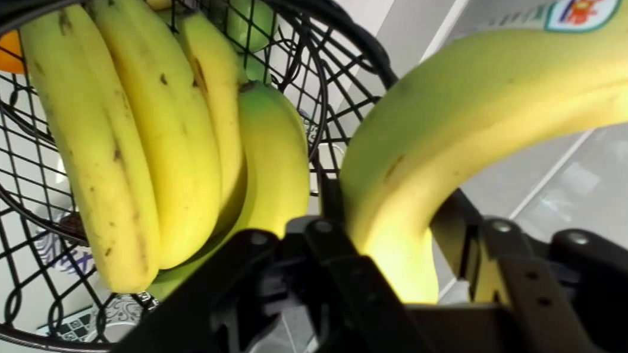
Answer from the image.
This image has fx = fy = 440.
The nearer to the camera, of the surface at (166, 189) and the banana located at (474, 93), is the banana located at (474, 93).
The depth offset of the surface at (109, 210) relative to the surface at (511, 243) is 0.076 m.
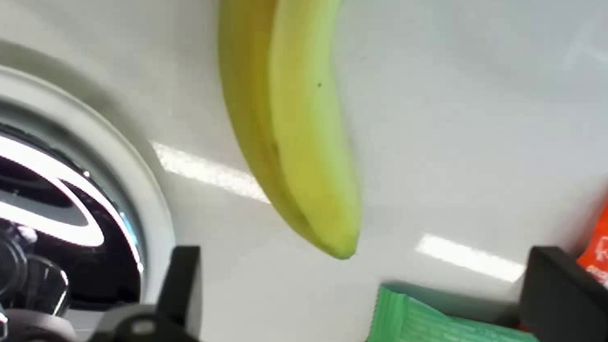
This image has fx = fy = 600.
The nearer to the camera, of the surface at (413, 215) and the banana located at (284, 77), is the banana located at (284, 77).
The depth offset of the surface at (359, 316) relative to the surface at (475, 31) is 0.040 m.
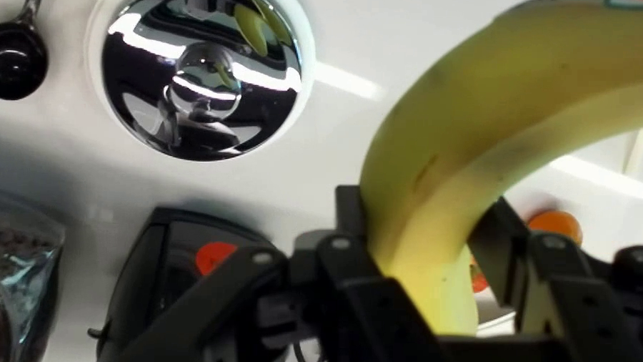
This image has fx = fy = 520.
The nearer to the camera, of the shiny round lid located at (203, 66) and the banana located at (486, 109), is the banana.
The depth offset of the surface at (123, 212) relative to the black scoop located at (11, 60) is 0.100 m.
